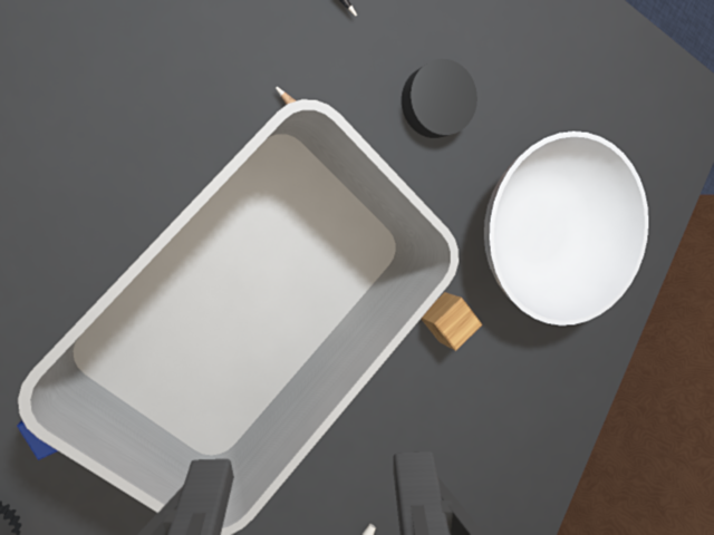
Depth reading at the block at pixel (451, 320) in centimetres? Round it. 33
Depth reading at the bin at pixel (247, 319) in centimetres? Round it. 31
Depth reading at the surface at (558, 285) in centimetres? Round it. 37
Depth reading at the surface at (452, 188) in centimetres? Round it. 34
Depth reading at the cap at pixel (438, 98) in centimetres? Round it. 32
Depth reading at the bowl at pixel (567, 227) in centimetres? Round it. 37
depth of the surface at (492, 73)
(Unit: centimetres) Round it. 34
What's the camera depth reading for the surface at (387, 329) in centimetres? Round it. 27
